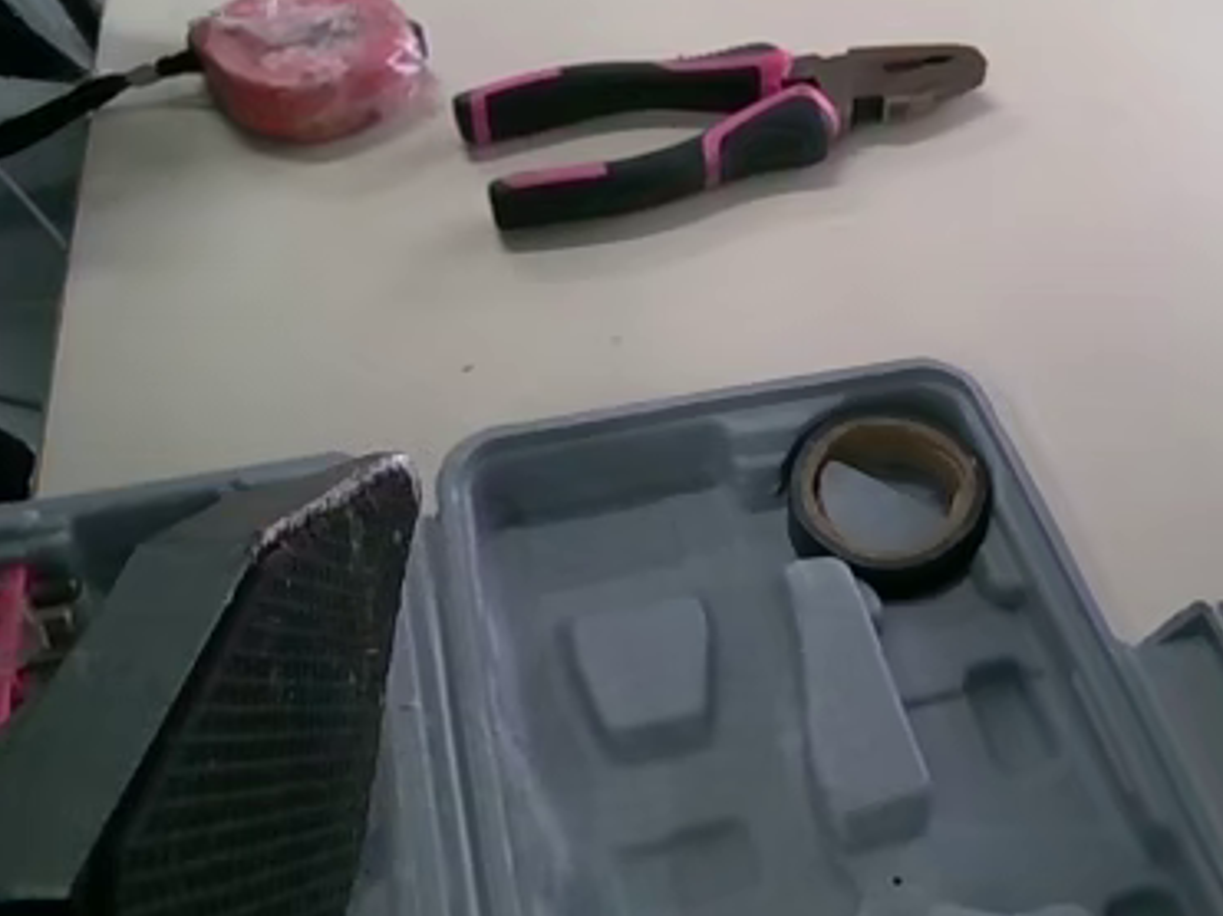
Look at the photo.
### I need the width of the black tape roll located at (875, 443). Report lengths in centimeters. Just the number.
4.4

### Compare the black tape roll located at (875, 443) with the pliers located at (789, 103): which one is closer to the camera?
black tape roll

